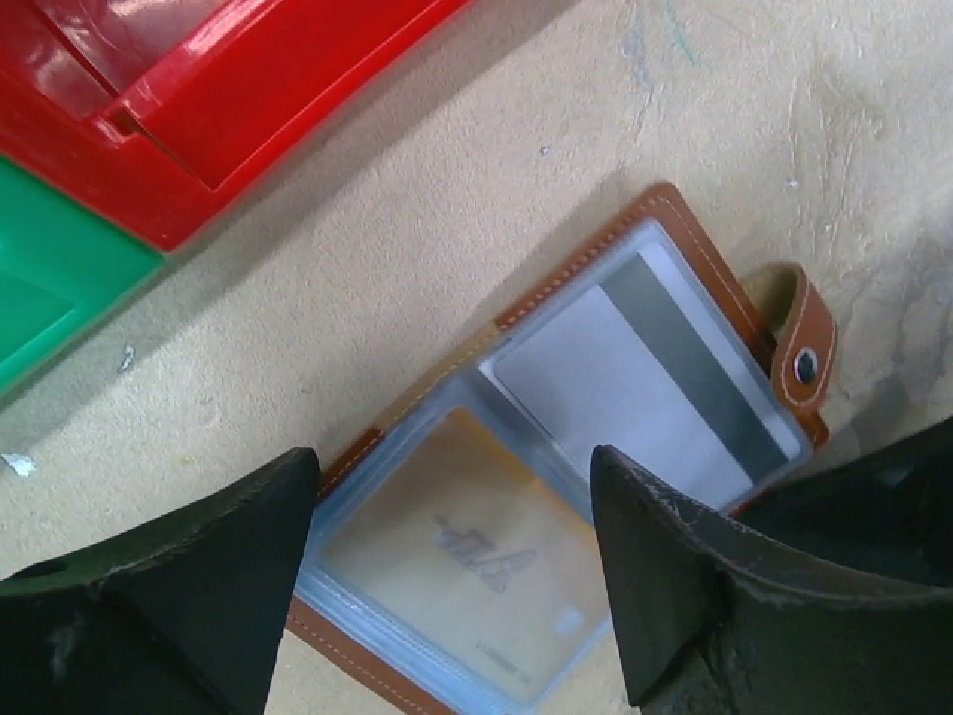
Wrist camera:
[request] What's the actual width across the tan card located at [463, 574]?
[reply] 0.056 metres
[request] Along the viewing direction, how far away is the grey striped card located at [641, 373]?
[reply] 0.162 metres
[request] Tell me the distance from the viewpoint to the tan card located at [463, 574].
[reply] 0.166 metres
